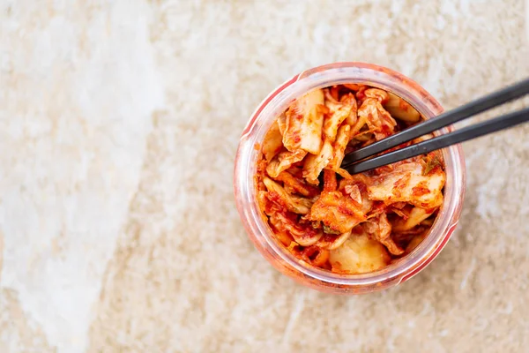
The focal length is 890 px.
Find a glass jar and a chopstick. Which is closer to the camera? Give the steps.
Glass jar: pixel (265, 232), depth ≈ 38.9 cm
Chopstick: pixel (443, 141), depth ≈ 33.9 cm
Depths: 33.9 < 38.9
Answer: chopstick
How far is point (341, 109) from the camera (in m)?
0.385
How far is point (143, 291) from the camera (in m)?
0.435
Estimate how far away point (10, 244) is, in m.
0.442
